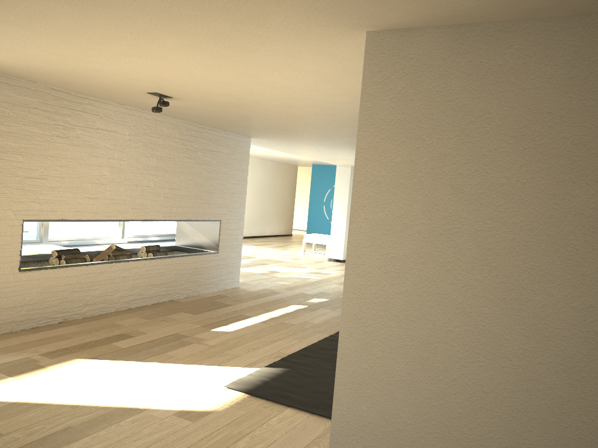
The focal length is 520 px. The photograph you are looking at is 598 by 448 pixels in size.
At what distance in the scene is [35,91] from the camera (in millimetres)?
4010

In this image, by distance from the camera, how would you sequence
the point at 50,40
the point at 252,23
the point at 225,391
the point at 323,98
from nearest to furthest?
1. the point at 252,23
2. the point at 50,40
3. the point at 225,391
4. the point at 323,98

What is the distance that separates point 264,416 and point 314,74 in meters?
1.96

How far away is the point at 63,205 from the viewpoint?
14.2 ft

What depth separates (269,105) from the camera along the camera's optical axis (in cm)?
414

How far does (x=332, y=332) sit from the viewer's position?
488 cm

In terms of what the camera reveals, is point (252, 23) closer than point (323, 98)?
Yes

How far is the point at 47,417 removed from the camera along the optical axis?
8.75ft

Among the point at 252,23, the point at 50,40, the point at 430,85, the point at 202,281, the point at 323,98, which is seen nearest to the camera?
the point at 430,85

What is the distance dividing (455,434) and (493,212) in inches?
33.8

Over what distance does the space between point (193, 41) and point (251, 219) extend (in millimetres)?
11715

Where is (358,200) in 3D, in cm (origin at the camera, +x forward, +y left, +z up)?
(216, -25, 7)

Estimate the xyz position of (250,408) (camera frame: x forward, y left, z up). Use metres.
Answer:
(2.99, 0.28, -1.11)

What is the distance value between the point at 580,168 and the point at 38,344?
145 inches

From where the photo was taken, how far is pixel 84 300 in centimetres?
461

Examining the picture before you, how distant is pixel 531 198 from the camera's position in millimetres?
1856

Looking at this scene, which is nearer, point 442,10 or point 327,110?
point 442,10

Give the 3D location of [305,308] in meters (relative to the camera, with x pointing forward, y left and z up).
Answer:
(5.80, -0.07, -1.03)

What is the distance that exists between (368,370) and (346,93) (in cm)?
193

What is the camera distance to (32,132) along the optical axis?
4033 mm

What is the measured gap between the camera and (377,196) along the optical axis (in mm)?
2124

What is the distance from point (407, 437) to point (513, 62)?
4.91ft

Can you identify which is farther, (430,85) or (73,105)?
(73,105)
